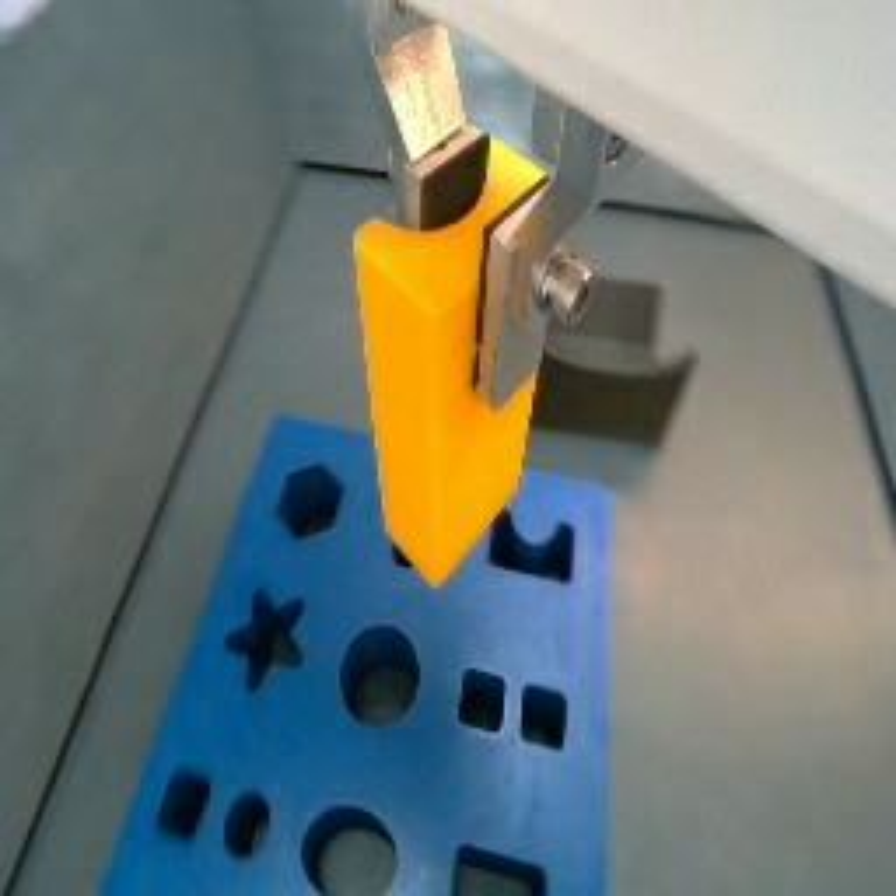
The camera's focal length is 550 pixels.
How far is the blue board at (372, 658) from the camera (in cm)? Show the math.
True span ≈ 23.2 cm
Opposite edges: (187, 658), (607, 658)
Span in the image = 607 − 187 = 420 px
Depth = focal length × true span ÷ span in the image = 550 × 23.2 ÷ 420 = 30.4 cm
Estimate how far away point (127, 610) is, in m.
0.37
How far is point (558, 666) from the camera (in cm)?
30.0
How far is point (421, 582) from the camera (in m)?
0.32
